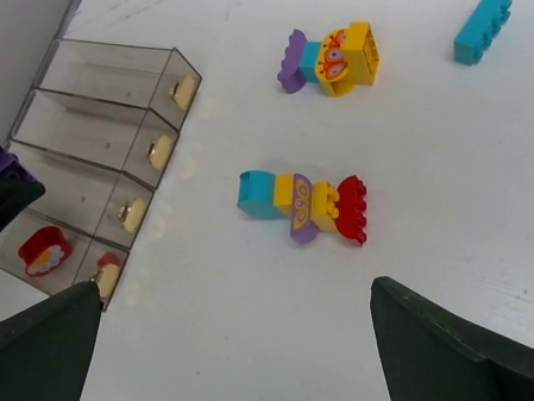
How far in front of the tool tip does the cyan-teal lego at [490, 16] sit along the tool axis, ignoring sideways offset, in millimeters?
346 mm
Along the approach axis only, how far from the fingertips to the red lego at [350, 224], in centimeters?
20.0 cm
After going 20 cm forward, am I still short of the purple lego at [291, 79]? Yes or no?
yes
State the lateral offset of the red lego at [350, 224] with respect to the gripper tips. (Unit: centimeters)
9.8 cm to the right
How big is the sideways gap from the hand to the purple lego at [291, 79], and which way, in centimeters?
5.2 cm to the right
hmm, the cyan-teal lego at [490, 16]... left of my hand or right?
right
